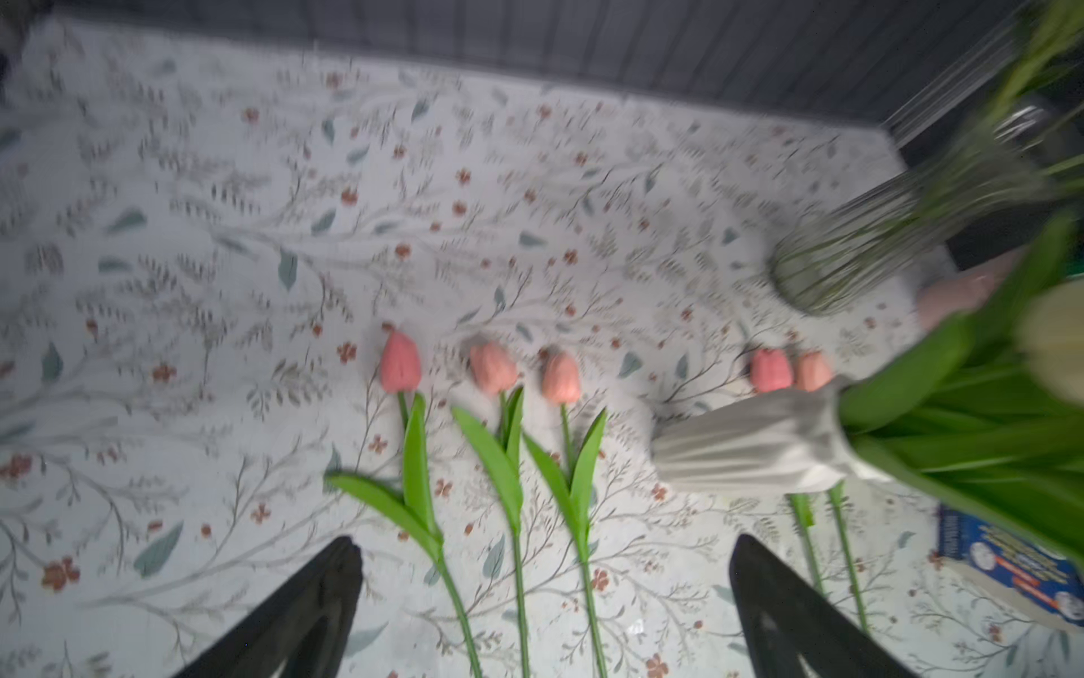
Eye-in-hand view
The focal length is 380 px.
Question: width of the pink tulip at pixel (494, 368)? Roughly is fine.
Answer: Roughly 3 centimeters

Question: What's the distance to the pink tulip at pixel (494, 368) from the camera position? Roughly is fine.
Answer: Roughly 32 centimeters

